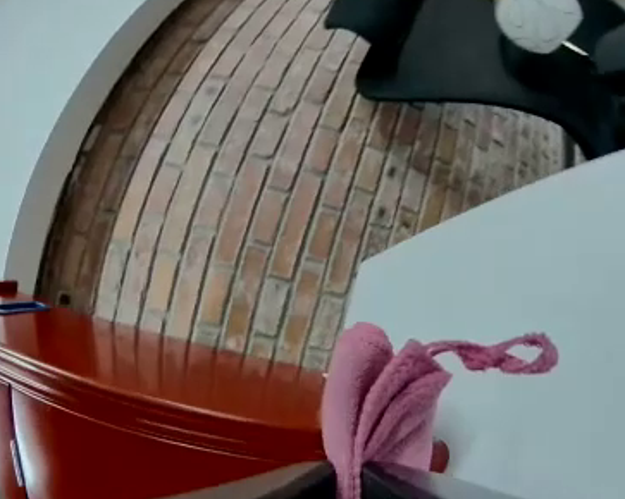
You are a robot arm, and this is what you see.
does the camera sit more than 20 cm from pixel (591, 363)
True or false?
false
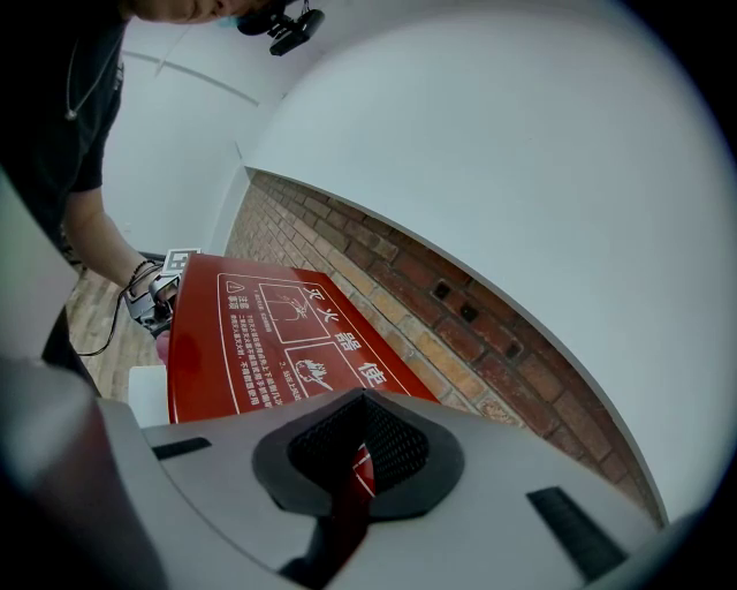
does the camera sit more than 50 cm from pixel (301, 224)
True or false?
true
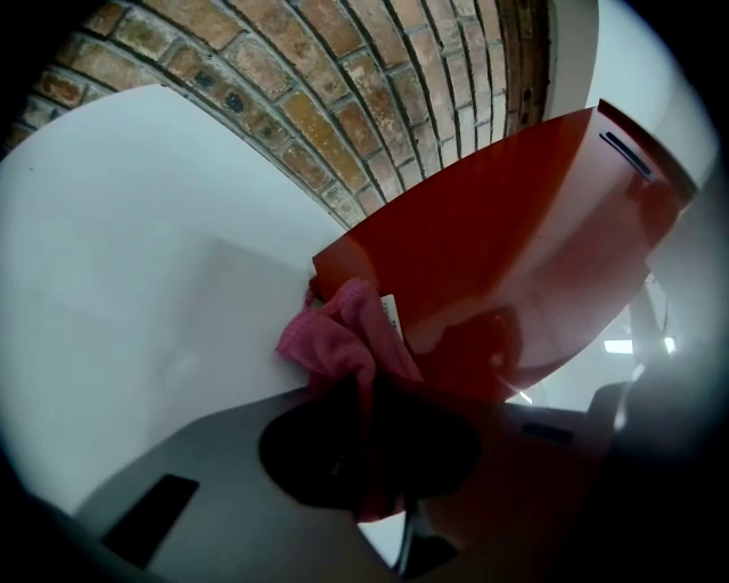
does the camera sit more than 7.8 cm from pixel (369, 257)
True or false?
true
